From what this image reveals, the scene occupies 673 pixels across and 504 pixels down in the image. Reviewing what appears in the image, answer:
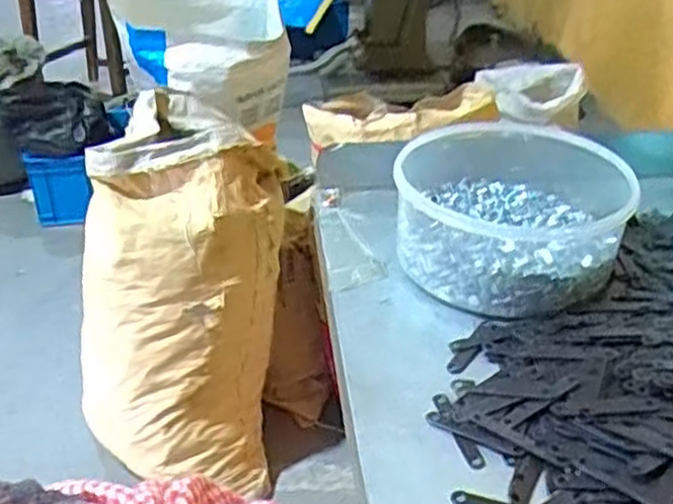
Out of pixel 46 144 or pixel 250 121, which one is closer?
pixel 250 121

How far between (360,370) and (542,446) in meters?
0.108

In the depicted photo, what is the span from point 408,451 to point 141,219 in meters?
0.845

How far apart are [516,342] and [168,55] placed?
1218mm

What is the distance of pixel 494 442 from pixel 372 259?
0.599 ft

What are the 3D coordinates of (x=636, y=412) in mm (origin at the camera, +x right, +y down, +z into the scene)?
(150, 81, 407)

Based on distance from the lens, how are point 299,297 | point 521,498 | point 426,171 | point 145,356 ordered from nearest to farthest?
1. point 521,498
2. point 426,171
3. point 145,356
4. point 299,297

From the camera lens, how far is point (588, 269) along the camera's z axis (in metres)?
0.486

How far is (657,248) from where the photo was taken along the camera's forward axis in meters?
0.552

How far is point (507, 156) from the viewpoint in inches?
22.97

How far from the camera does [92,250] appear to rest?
1252 millimetres

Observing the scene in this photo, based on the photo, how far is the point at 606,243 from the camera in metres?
0.504

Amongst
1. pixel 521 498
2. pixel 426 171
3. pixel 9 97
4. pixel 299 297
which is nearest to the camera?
pixel 521 498

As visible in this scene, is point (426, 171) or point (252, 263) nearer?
point (426, 171)

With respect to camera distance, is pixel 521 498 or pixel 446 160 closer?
pixel 521 498

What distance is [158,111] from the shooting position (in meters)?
1.397

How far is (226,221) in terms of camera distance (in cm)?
119.6

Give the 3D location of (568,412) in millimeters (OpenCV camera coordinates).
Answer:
(118, 82, 412)

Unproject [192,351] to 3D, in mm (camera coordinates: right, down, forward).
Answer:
(-230, 159, 1252)

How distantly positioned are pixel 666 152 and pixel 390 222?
0.235 metres

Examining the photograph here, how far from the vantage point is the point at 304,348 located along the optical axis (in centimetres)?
153.8

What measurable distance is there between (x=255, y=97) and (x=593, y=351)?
1.260 meters

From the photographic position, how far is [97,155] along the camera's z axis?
1.203 m
